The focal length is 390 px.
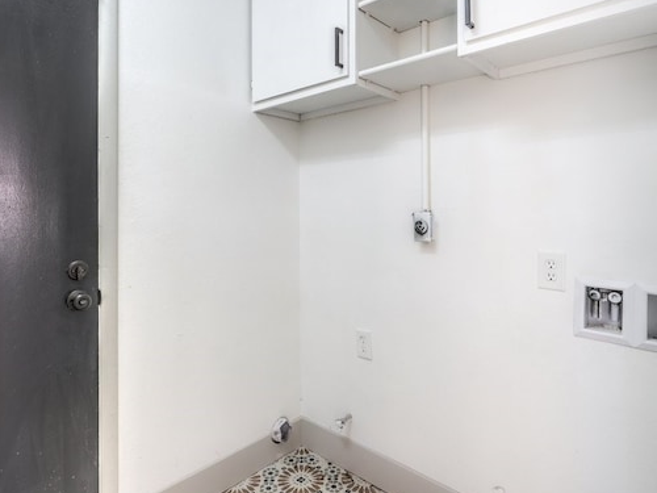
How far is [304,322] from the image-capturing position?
78.5 inches

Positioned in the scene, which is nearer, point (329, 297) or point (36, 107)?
point (36, 107)

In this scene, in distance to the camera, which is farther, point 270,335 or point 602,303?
point 270,335

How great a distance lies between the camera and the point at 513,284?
1351 millimetres

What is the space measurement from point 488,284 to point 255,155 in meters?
1.11

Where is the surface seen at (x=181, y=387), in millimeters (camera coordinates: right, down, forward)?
(-580, 555, 1534)

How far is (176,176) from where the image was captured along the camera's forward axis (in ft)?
4.91

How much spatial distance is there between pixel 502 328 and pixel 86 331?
140 centimetres

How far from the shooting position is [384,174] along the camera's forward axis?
1.65 metres

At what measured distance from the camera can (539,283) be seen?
1296 mm

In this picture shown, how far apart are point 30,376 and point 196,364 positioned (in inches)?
22.0

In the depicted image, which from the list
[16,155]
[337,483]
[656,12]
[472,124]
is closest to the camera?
[656,12]

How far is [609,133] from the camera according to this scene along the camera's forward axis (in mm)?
1162

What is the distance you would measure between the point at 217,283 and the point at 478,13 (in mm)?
1322

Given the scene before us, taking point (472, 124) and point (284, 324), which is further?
point (284, 324)

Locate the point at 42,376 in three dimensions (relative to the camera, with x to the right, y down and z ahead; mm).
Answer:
(-879, 399, 1185)

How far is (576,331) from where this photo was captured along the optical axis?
1.23 metres

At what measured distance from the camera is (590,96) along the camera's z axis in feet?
3.90

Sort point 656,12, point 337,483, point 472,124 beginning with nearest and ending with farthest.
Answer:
point 656,12 < point 472,124 < point 337,483

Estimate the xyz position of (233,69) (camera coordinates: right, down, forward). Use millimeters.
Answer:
(-411, -762, 1666)

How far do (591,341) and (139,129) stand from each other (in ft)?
5.41

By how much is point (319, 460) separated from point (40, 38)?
1978mm

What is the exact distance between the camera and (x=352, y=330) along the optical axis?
180 centimetres
